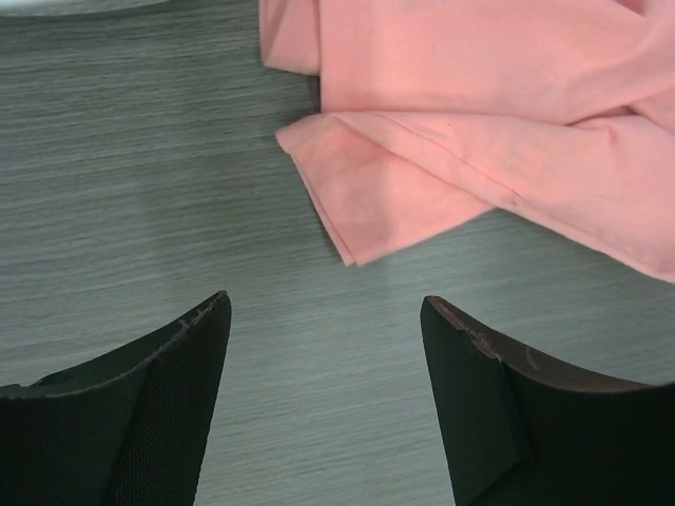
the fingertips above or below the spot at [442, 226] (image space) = below
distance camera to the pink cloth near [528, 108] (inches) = 9
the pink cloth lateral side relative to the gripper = right
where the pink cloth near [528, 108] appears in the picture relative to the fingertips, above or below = above
